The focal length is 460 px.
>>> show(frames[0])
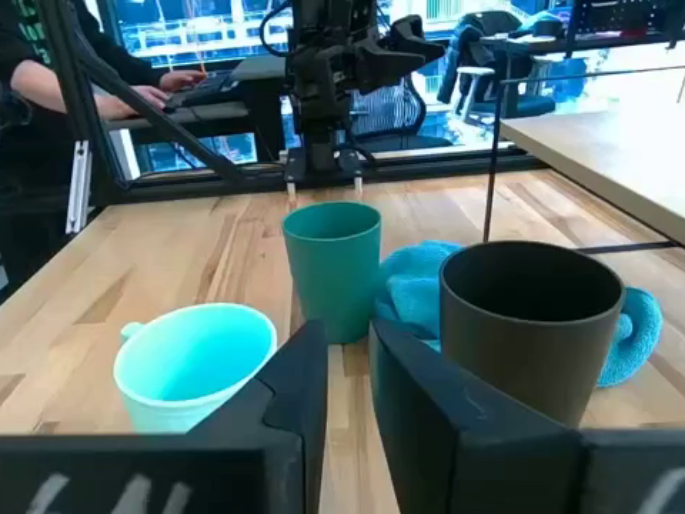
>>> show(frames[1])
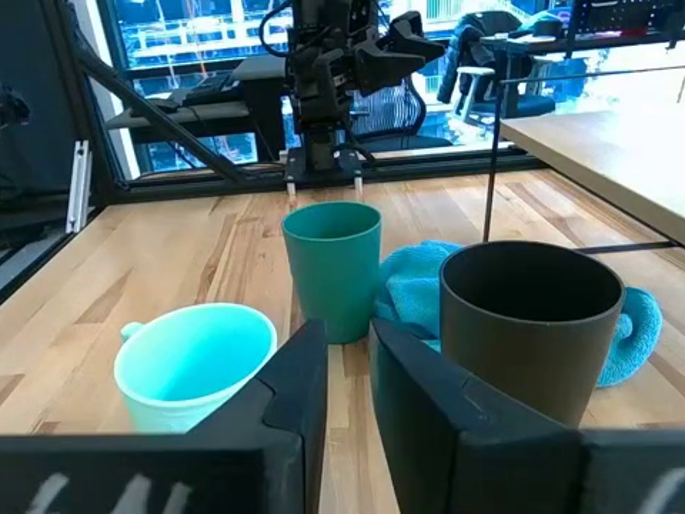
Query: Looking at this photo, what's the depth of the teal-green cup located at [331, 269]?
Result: ~13.5 inches
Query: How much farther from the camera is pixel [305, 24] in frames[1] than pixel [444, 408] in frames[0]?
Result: 21.6 inches
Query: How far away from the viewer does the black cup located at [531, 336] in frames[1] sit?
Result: ~7.2 inches
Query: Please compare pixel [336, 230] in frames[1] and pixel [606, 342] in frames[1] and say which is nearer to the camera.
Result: pixel [606, 342] in frames[1]
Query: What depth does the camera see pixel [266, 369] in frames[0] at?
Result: ~3.0 inches
